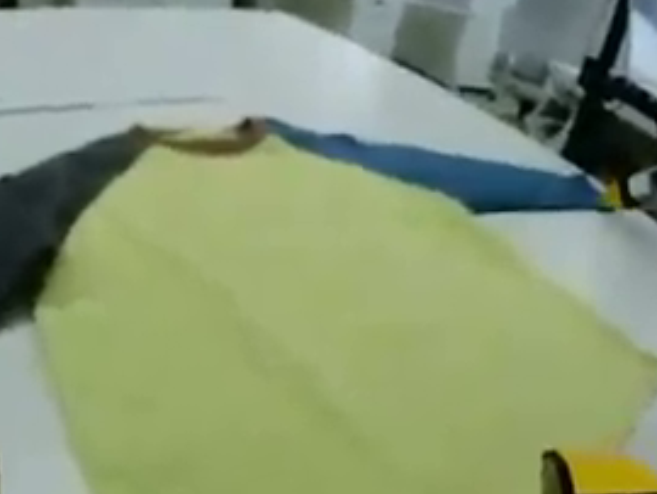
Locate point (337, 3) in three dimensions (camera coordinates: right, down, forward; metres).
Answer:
(0.082, -1.492, 2.932)

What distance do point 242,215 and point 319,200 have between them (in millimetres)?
74

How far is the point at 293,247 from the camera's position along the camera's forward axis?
0.356 meters

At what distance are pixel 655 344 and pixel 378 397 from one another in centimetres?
27.1

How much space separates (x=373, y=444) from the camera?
0.766 ft

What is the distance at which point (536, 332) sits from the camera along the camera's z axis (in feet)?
1.113

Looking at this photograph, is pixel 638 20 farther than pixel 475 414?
Yes

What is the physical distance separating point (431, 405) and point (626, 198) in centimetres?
43.3

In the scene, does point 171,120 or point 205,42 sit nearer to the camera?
point 171,120

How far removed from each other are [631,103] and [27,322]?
0.861 meters

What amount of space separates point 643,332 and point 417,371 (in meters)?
0.238

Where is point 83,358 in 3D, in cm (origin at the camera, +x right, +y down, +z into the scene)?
(-12.0, 5.6, 23.0)

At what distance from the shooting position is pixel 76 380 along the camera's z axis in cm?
21.9

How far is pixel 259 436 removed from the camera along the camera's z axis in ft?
0.729

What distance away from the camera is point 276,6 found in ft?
10.829

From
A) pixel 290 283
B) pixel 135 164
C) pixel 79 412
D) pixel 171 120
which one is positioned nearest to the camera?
pixel 79 412

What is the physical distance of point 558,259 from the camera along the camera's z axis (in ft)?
1.452

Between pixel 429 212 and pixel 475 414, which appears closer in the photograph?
pixel 475 414

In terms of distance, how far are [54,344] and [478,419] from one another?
0.226 meters

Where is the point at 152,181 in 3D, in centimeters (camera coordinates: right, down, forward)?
(-13.7, -5.2, 38.3)

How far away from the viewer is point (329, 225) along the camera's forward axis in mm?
392

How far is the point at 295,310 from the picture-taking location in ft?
0.989

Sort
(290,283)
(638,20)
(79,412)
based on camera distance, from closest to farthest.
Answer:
(79,412), (290,283), (638,20)
